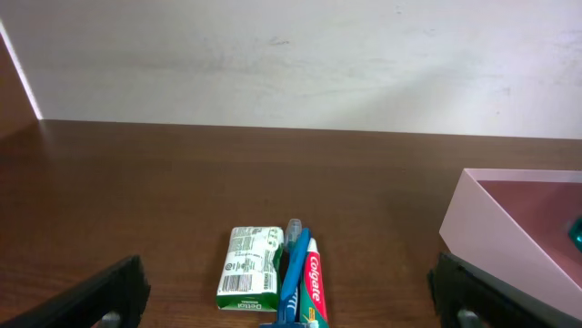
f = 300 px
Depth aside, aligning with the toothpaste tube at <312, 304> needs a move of 0.7 inches right and 5.7 inches down.
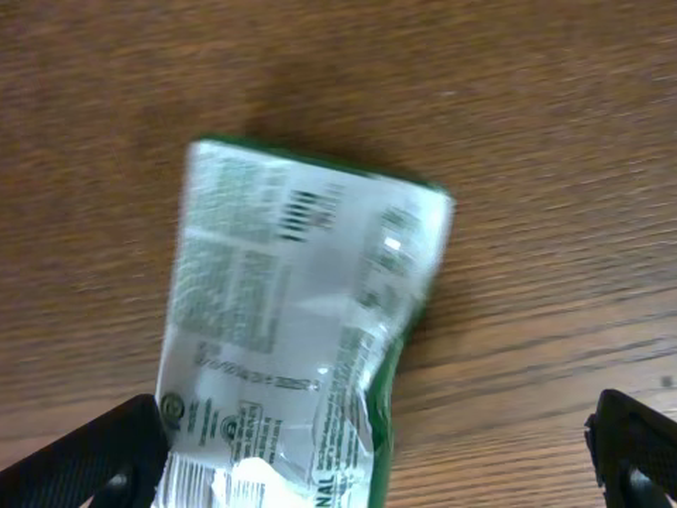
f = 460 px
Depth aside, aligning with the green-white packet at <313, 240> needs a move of 0.5 inches left and 1.4 inches up.
